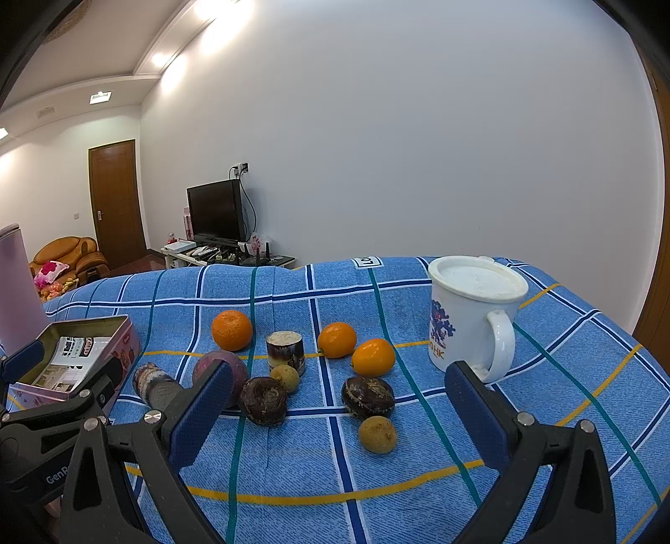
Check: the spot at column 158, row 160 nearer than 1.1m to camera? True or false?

false

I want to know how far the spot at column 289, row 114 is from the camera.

1.27m

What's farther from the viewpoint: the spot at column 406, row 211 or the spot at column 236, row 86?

the spot at column 236, row 86

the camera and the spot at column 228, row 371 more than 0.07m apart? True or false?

true

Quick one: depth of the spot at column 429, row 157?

0.98m

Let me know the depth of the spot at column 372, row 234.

1.28m

